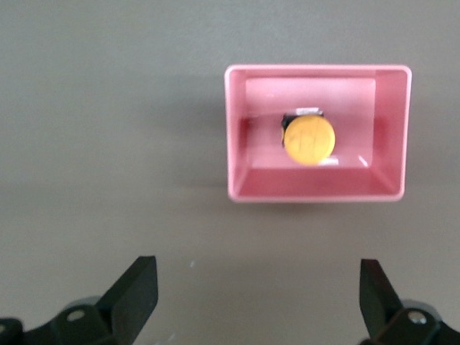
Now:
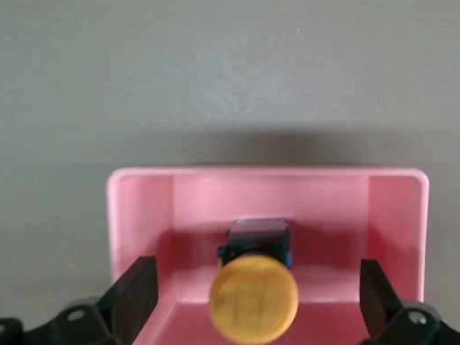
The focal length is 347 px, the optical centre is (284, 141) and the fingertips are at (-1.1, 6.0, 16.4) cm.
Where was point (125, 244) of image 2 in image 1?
[232, 114]
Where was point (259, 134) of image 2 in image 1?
[302, 53]
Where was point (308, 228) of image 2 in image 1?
[334, 116]
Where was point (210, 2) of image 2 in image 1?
out of view
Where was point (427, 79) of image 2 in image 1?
[417, 15]
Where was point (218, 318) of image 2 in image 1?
[290, 148]
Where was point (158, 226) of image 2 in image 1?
[241, 112]
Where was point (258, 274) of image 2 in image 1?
[312, 124]
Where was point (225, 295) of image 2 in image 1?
[294, 135]
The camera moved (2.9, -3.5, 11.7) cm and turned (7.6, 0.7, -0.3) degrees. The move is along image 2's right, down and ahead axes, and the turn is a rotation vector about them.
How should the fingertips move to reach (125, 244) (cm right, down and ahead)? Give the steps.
In image 1: (232, 114)
Lens distortion: small
Without the rotation = (232, 114) rotated by (-7.6, -0.7, 0.3) degrees = (228, 160)
Disparity in x = 228 - 125 = 103 px
Pixels from centre = 228 - 284 = -56 px
Depth = (focal length * move right - pixels from centre * move ahead) / disparity = (347 * 2.9 - (-56) * 11.7) / 103 = (1006.3 - (-655.2)) / 103 = 1661.5 / 103 = 16.1 cm
Right of the camera = (x - centre x) * depth / focal length = (125 - 284) * 16.1 / 347 = -7.4 cm
Down from the camera = (y - centre y) * depth / focal length = (244 - 141) * 16.1 / 347 = 4.8 cm
From the fingertips = (right, down, depth) - fingertips = (-7.4, 4.8, 16.1) - (-1.1, 6.0, 16.4) = (-6.3, -1.2, -0.3) cm
Between the fingers? no
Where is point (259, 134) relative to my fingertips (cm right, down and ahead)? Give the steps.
In image 1: (302, 53)
Lens distortion: small
Without the rotation = (302, 53) rotated by (-7.6, -0.7, 0.3) degrees = (298, 101)
Disparity in x = 298 - 259 = 39 px
Pixels from centre = 298 - 284 = 14 px
Depth = (focal length * move right - pixels from centre * move ahead) / disparity = (347 * 2.9 - 14 * 11.7) / 39 = (1006.3 - 163.8) / 39 = 842.5 / 39 = 21.6 cm
Right of the camera = (x - centre x) * depth / focal length = (259 - 284) * 21.6 / 347 = -1.6 cm
Down from the camera = (y - centre y) * depth / focal length = (134 - 141) * 21.6 / 347 = -0.4 cm
From the fingertips = (right, down, depth) - fingertips = (-1.6, -0.4, 21.6) - (-1.1, 6.0, 16.4) = (-0.5, -6.4, 5.2) cm
Between the fingers? no
